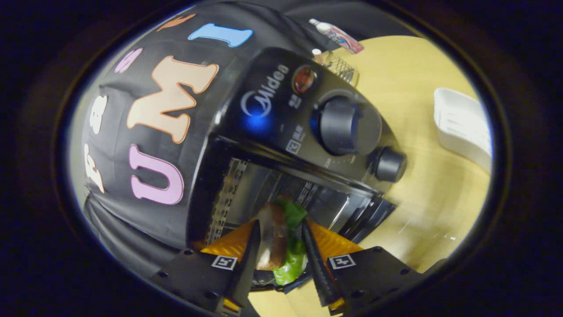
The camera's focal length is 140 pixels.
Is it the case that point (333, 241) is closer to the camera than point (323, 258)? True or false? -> False
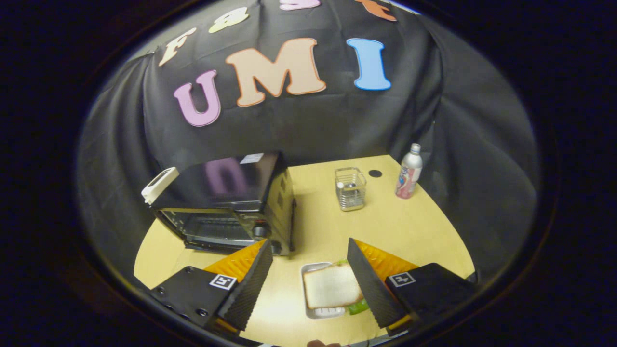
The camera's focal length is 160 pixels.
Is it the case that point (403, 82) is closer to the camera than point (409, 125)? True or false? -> True
